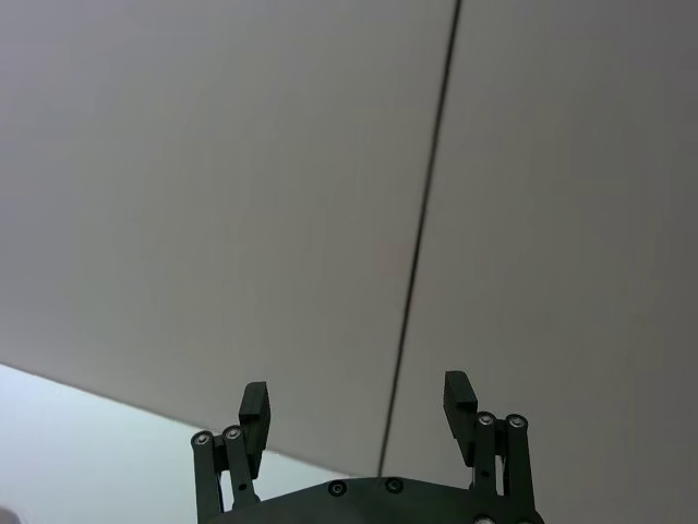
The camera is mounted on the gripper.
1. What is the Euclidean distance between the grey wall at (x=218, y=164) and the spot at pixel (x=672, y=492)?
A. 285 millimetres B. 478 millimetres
B
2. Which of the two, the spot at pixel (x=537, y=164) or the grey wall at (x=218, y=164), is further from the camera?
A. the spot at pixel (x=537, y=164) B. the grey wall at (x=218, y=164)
B
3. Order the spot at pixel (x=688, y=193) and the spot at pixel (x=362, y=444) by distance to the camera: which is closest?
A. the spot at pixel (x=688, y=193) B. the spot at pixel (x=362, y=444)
A
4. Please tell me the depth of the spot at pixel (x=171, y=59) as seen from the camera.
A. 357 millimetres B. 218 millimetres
A
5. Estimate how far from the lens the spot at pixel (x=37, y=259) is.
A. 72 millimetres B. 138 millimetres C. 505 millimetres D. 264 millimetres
C
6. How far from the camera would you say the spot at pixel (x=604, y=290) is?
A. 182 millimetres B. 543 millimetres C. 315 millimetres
C
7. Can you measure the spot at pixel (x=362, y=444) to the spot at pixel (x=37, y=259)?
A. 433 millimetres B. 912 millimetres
A
